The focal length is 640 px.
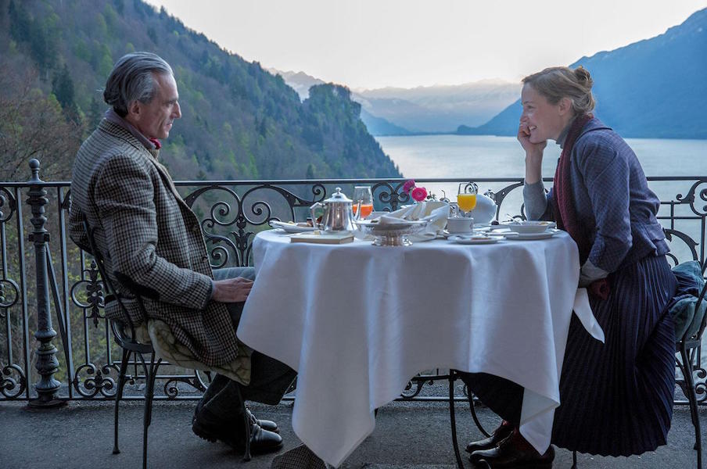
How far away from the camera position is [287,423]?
9.10 ft

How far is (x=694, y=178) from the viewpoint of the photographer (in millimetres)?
2854

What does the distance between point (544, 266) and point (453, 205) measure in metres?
0.57

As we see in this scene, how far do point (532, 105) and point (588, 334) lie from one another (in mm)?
815

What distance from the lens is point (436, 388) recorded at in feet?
10.8

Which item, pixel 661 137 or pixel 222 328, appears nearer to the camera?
pixel 222 328

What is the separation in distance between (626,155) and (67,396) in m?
2.72

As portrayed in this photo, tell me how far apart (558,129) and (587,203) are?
0.31 metres

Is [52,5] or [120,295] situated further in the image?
[52,5]

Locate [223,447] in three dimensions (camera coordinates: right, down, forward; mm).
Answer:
(-509, 833, 2482)

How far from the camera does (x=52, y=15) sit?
851 inches

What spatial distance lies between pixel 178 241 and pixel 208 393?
2.28 feet

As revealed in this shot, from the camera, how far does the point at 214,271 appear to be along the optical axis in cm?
238

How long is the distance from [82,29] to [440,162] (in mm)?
21138

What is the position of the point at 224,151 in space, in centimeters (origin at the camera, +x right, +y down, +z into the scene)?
(-476, -308, 2348)

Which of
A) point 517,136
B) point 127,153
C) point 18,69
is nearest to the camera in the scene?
point 127,153

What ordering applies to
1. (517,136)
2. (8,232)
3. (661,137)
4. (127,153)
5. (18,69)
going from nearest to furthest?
(127,153)
(517,136)
(661,137)
(8,232)
(18,69)

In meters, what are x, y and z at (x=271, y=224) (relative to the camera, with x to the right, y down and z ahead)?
(-0.29, -0.04, 2.28)

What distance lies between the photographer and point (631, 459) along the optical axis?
7.73ft

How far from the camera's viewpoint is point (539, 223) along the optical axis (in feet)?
6.82

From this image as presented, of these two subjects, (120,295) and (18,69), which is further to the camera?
(18,69)

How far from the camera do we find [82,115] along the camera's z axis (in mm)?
19844

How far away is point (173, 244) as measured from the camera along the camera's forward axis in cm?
199
